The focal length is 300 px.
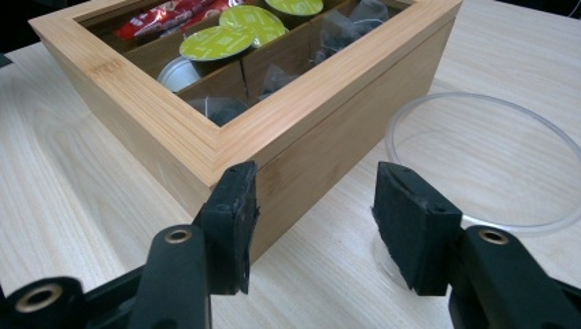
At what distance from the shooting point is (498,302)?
50 millimetres

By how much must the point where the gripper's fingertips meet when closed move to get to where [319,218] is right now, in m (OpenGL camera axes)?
(0.011, -0.030, -0.090)

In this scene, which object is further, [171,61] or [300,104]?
[171,61]

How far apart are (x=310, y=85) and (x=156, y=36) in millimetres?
161

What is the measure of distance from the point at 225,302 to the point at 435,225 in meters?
0.138

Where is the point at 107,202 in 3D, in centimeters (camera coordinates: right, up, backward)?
(-13.4, -2.8, -21.8)

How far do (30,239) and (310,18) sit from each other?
266mm

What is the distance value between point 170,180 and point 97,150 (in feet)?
0.410

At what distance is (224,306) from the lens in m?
0.168

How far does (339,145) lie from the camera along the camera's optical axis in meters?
0.189

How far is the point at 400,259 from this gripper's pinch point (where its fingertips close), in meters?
0.042

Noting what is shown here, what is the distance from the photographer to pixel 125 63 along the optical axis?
0.567 ft

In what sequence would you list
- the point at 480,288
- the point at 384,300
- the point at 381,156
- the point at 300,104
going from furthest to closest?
the point at 381,156
the point at 384,300
the point at 300,104
the point at 480,288

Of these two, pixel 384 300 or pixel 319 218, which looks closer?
pixel 384 300

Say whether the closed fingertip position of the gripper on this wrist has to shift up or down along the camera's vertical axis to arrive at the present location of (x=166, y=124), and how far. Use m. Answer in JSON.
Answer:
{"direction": "up", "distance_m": 0.025}

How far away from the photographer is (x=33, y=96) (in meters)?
0.309

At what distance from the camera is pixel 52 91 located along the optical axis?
313 millimetres

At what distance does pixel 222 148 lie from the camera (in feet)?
0.418

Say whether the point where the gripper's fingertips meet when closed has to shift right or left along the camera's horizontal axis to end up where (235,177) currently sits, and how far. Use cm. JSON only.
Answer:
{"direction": "left", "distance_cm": 2.5}

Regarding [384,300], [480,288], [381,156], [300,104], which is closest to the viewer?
[480,288]

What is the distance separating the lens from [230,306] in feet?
0.549

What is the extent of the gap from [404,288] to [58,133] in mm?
311

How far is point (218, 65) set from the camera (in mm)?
192

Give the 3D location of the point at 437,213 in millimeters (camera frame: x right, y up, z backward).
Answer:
(34, -11, -68)

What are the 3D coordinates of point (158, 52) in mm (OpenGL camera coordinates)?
(-99, 83, -222)

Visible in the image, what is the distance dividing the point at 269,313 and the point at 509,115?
0.206m
